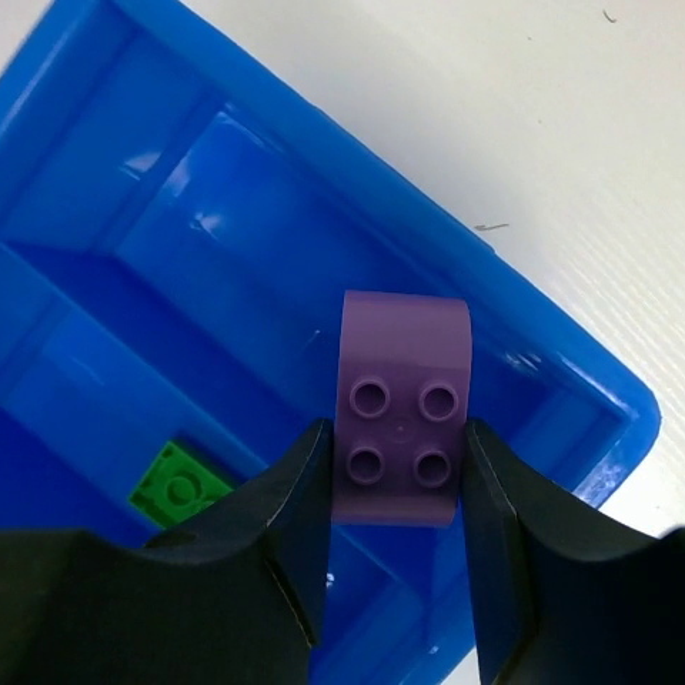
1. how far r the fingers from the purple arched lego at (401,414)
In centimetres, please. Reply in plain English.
I estimate 1.5 cm.
